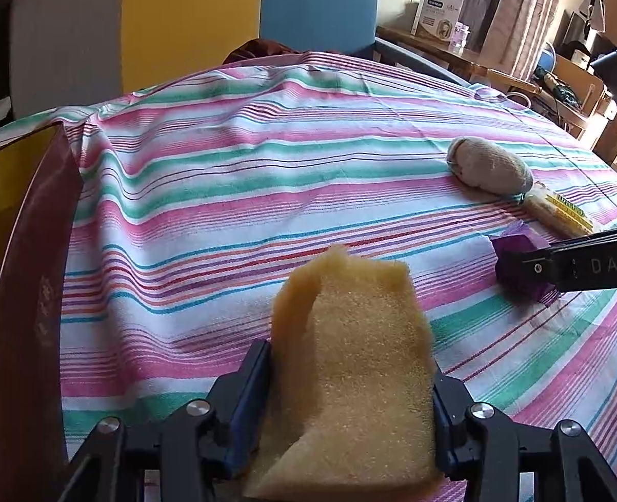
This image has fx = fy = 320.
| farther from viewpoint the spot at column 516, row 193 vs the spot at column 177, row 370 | the spot at column 516, row 193 |
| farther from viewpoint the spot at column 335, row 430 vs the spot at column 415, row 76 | the spot at column 415, row 76 |
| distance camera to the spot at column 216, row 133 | 9.6 inches |
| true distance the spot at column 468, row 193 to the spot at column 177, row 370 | 9.8 inches |
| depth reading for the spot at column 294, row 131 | 10.6 inches |
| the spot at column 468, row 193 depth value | 9.5 inches |
